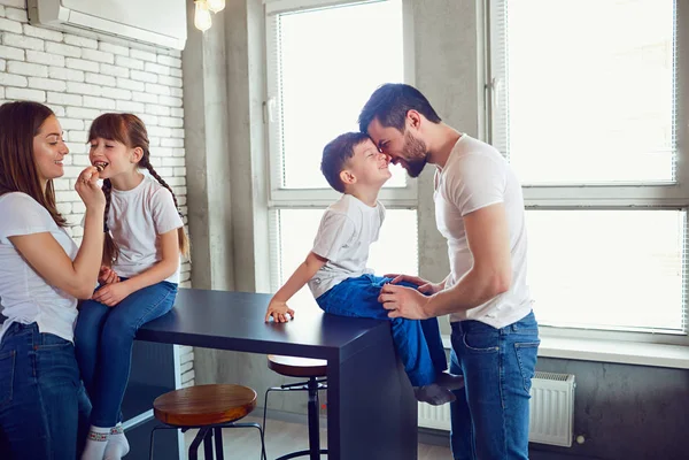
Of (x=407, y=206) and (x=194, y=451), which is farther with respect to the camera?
(x=407, y=206)

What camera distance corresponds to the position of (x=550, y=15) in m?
3.67

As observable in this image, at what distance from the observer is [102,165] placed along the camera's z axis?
2.34 m

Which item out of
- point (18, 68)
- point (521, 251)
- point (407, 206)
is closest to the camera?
point (521, 251)

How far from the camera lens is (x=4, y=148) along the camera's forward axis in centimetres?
205

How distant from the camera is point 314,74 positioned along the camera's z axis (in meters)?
4.45

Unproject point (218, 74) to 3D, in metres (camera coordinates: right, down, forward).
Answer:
(-0.85, -1.05, 4.50)

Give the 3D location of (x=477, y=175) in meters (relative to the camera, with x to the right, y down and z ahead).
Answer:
(0.37, -0.15, 1.85)

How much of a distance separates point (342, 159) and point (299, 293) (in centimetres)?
228

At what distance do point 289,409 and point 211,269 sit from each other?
43.1 inches

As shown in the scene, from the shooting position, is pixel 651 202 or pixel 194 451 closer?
pixel 194 451

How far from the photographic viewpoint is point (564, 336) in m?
3.75

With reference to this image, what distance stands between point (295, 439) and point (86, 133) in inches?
88.4

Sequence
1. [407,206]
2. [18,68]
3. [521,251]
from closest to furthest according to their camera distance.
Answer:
[521,251]
[18,68]
[407,206]

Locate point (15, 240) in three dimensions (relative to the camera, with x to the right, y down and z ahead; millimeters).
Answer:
(-984, 33, 1985)

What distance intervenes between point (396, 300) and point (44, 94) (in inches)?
96.1

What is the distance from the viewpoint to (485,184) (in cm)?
183

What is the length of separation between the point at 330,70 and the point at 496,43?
1139mm

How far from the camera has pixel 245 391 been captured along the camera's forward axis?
101 inches

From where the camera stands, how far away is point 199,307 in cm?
253

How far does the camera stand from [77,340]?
7.04 feet

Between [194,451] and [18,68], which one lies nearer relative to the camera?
[194,451]

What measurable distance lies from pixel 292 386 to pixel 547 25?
2.41 meters
